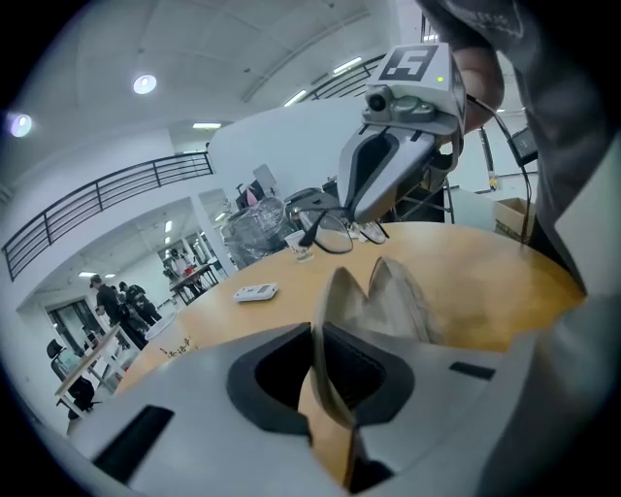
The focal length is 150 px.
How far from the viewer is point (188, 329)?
30.0cm

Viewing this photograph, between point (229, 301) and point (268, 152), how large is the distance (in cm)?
261.4

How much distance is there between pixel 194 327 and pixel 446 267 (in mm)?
578

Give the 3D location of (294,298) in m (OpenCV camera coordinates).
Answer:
(-0.037, 0.101, 0.286)

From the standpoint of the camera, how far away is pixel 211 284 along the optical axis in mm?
3146

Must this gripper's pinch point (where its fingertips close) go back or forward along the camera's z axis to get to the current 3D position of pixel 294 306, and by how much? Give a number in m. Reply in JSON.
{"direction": "forward", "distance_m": 0.151}

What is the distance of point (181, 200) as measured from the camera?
264.8 cm

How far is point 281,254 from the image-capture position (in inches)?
24.74

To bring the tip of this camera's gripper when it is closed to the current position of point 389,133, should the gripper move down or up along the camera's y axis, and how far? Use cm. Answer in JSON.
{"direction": "up", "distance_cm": 16.2}

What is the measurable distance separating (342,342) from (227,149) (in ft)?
12.332

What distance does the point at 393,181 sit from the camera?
4.05 inches

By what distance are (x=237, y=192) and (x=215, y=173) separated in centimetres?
97.5

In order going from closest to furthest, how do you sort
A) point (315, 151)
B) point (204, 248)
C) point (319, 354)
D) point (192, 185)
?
point (319, 354) < point (315, 151) < point (192, 185) < point (204, 248)

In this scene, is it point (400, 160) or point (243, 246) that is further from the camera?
point (243, 246)

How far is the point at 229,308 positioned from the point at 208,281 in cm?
369.9

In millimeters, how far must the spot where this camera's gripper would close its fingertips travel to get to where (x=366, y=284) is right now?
158

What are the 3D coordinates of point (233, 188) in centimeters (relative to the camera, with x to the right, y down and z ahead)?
(-174.3, -131.9, 284.3)

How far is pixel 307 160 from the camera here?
78.92 inches

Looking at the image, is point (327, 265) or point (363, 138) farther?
point (327, 265)

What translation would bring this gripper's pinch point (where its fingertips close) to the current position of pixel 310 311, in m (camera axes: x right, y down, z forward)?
(-0.013, 0.051, 0.123)

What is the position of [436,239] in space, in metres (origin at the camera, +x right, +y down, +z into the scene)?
(0.279, -0.022, 0.274)

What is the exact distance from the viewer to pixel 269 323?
0.238 m

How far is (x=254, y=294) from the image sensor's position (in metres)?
0.319

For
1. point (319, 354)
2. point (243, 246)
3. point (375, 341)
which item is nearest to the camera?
point (375, 341)

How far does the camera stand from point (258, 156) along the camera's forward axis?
2296mm

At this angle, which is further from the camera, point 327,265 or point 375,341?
point 327,265

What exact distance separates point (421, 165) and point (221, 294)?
0.593 meters
